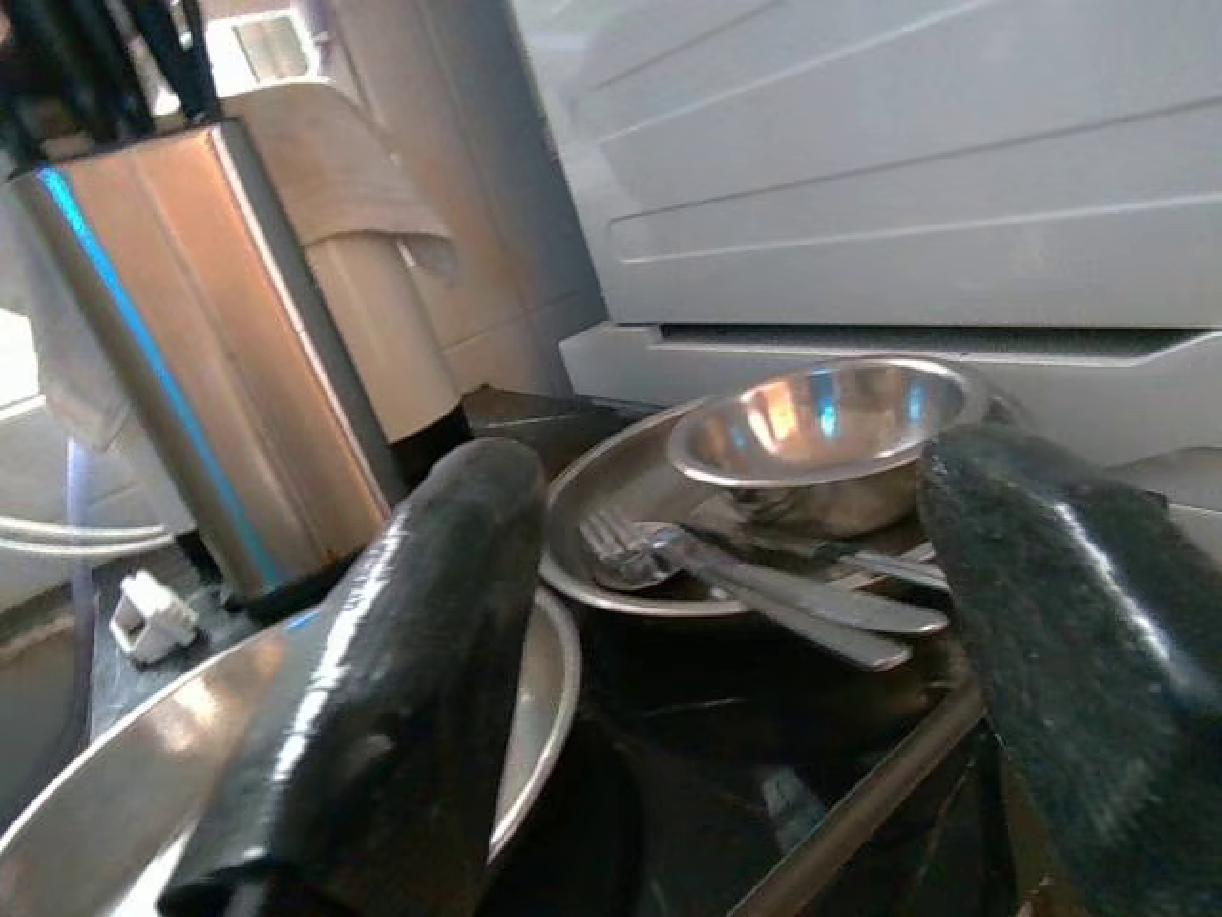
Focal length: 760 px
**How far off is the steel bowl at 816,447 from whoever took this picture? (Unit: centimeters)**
32.1

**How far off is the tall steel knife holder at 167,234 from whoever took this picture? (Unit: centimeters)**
34.9

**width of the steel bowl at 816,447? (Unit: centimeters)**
10.4

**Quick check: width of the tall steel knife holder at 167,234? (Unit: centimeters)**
10.2

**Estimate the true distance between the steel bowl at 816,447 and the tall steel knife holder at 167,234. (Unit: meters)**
0.308

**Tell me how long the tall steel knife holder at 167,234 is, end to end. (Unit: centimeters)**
21.8

